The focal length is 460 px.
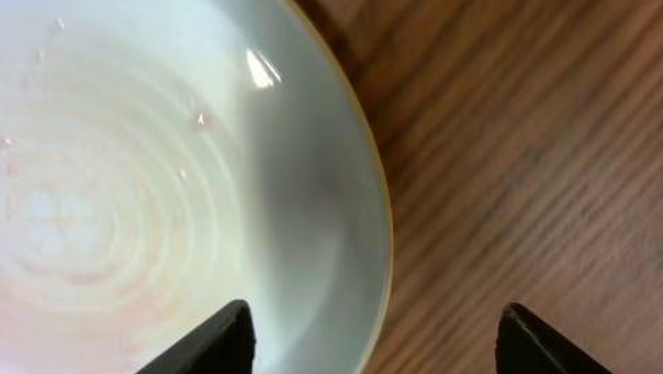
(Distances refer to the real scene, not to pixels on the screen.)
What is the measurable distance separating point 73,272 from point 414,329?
10.3 centimetres

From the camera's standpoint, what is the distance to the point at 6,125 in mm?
125

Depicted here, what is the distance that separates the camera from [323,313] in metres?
0.139

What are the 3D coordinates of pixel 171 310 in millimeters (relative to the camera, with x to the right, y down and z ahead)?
(-48, 37, 143)

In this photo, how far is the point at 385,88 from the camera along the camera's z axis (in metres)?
0.115

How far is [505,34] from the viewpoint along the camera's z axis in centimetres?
10.6

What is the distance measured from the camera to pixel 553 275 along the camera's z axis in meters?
0.130

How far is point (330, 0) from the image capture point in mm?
108

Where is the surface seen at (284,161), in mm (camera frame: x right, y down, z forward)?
(-12, -7, 124)

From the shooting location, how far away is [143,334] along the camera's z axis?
5.81 inches

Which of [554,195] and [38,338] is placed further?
[38,338]

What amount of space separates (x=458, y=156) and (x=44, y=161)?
111mm

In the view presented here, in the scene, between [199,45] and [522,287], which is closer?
[199,45]

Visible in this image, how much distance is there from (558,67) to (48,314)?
164mm

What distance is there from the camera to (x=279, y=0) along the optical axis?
105 mm

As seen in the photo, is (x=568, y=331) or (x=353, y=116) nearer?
(x=353, y=116)

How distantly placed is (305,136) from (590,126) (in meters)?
0.075

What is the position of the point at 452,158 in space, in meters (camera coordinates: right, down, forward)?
(0.033, -0.008, 0.120)

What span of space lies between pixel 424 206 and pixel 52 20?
0.104m

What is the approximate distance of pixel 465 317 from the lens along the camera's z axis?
0.456 feet
